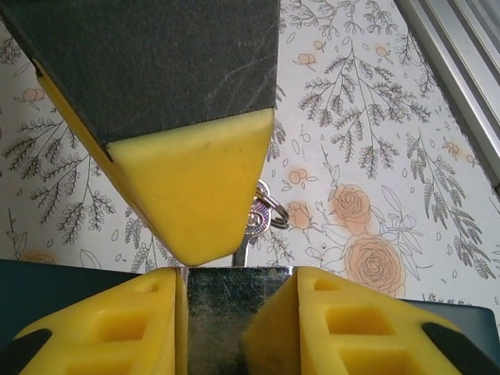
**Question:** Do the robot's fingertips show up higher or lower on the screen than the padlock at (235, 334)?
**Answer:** higher

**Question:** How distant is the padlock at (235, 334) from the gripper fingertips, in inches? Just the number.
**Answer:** 0.5

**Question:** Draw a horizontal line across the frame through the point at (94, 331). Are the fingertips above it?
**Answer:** yes

